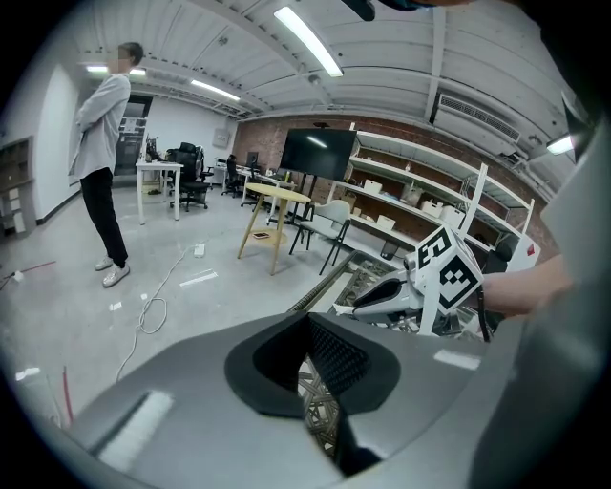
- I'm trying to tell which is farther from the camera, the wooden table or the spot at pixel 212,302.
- the wooden table
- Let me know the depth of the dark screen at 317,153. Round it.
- about 1.9 m
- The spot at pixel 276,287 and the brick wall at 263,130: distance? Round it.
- about 4.6 m
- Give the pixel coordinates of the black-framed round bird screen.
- not in this picture
